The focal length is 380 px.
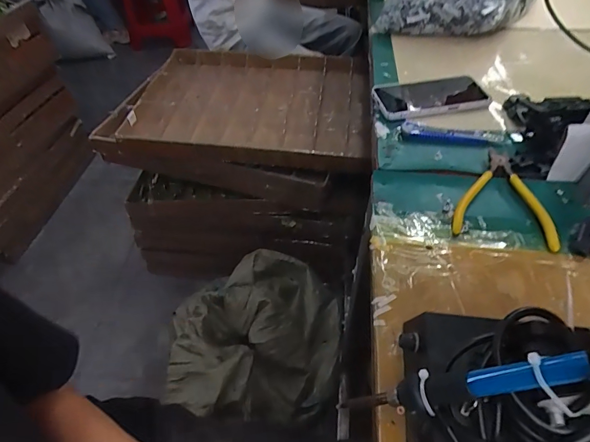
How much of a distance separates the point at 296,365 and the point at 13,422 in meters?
0.588

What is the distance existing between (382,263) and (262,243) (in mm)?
740

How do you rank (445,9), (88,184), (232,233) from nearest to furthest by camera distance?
(445,9) < (232,233) < (88,184)

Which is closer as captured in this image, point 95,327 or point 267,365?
point 267,365

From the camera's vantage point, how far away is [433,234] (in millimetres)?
417

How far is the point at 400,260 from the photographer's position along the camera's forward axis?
396 millimetres

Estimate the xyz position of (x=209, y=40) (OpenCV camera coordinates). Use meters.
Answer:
(-0.293, -0.617, 1.288)

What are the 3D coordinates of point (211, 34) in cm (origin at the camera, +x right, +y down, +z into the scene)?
(-27.8, -62.1, 125.1)

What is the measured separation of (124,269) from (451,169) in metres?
1.253

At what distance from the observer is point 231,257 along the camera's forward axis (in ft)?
3.836

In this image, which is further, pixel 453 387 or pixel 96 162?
pixel 96 162

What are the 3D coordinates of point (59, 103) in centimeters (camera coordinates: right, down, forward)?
(-86.8, -43.4, 139.0)

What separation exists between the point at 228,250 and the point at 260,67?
23.01 inches

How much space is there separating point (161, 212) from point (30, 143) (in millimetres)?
688

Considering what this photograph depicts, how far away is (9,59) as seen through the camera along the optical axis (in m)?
1.185

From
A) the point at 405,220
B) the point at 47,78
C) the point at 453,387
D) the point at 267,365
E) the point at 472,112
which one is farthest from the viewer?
the point at 47,78

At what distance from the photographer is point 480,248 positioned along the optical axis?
1.327ft

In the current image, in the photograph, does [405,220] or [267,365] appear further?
[267,365]

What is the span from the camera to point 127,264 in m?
1.387

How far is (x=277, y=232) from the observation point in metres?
1.066

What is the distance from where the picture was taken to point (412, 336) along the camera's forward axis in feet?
1.015

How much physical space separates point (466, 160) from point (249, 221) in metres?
0.666

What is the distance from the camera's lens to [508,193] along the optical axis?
0.454 meters
